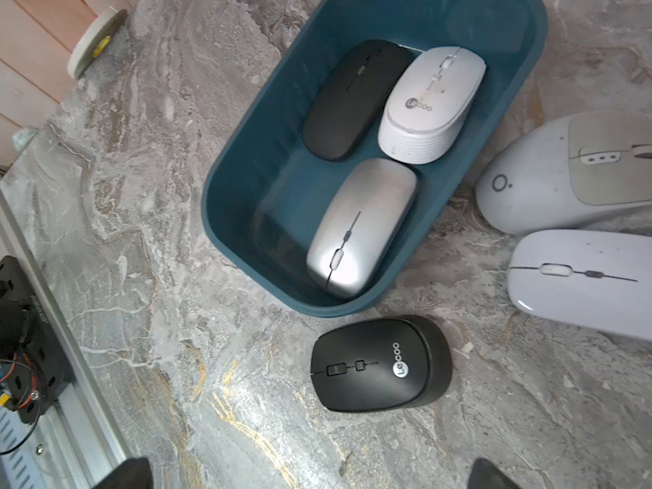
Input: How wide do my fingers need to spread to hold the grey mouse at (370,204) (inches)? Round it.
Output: 2 inches, roughly.
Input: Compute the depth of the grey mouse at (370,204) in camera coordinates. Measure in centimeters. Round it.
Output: Looks like 26 centimeters.
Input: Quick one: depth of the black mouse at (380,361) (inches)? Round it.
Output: The depth is 9 inches.
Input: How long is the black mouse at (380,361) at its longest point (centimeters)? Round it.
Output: 10 centimeters.
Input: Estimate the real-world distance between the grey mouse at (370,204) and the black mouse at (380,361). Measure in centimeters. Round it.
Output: ~11 centimeters
